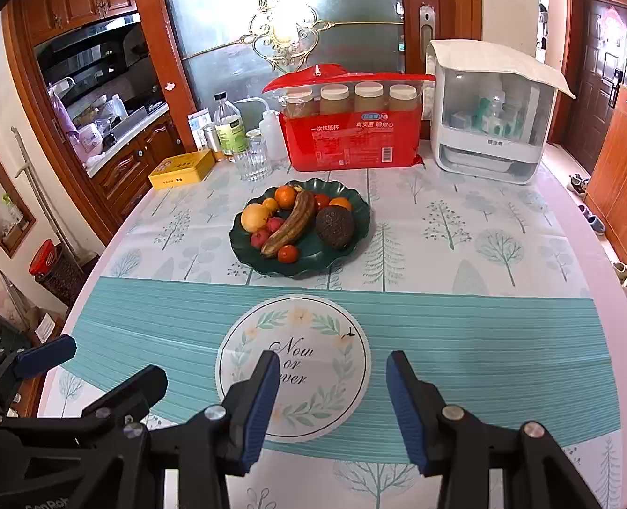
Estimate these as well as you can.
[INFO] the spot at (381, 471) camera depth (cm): 23.6
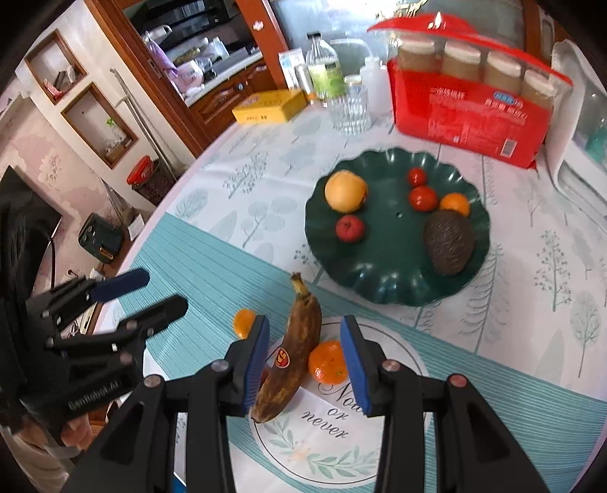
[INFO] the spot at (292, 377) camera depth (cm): 20.8
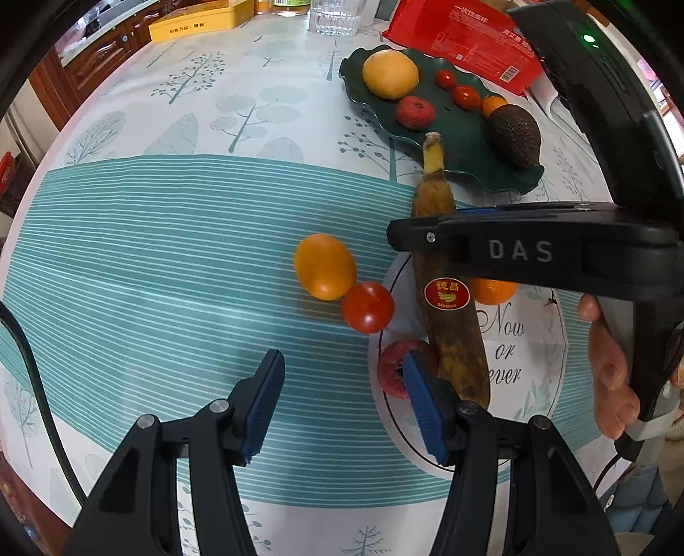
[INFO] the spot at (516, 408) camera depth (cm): 15.9
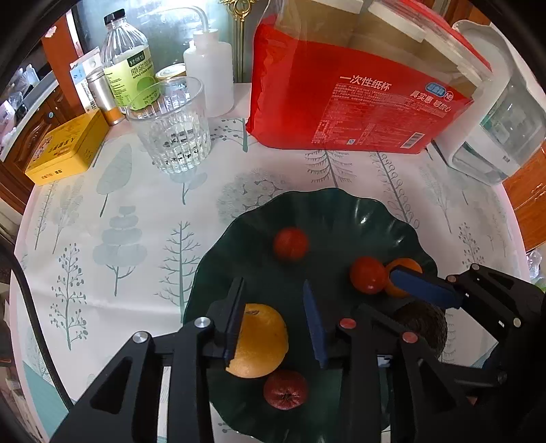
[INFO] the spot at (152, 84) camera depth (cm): 21.5
